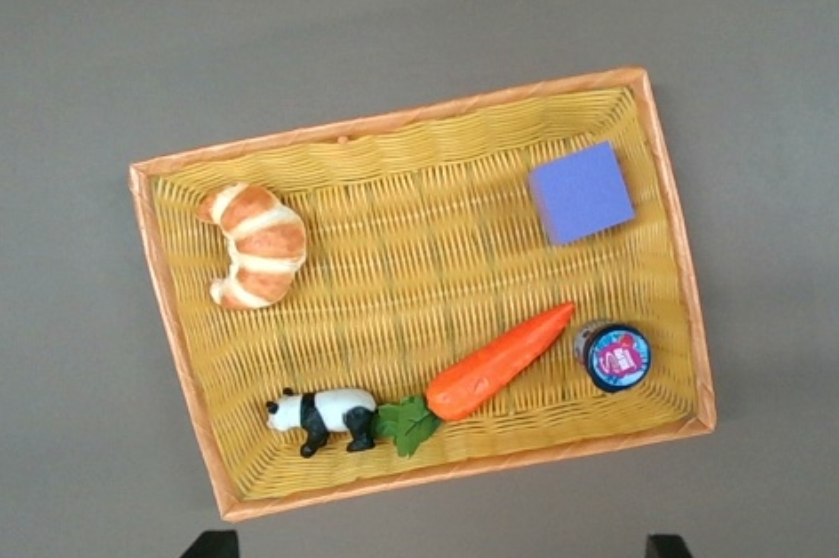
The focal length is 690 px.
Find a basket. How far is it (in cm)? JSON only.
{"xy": [434, 258], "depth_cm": 58.0}
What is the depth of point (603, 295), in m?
0.580
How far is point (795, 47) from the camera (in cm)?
57.0
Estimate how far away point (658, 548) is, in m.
0.142
